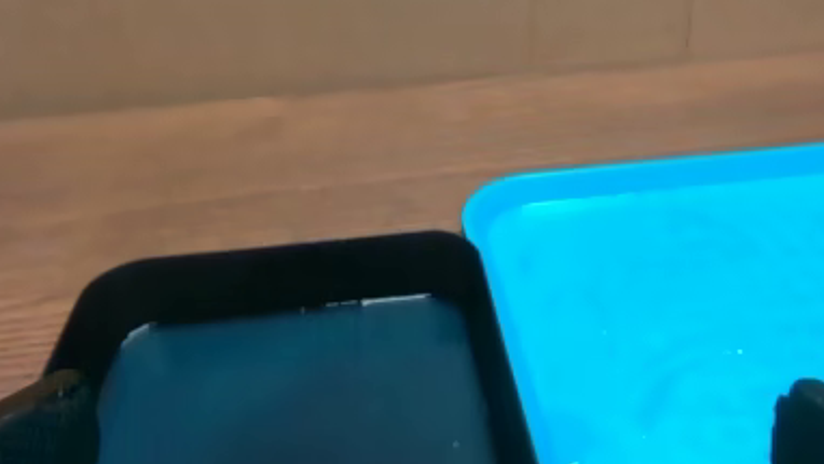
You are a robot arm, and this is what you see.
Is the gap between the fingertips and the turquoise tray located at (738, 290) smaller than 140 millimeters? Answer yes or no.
no
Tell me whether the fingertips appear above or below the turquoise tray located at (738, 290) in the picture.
below
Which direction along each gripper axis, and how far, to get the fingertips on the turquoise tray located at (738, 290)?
right: 157 millimeters, down: 149 millimeters and forward: 227 millimeters
